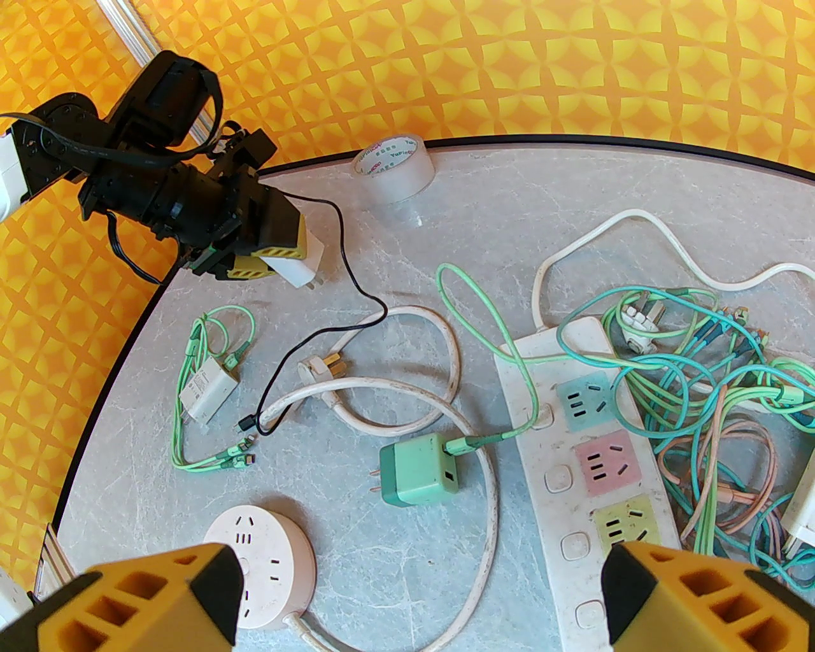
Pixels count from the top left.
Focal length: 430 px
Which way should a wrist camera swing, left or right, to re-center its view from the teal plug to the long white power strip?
Right.

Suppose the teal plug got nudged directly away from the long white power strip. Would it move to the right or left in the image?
Left.

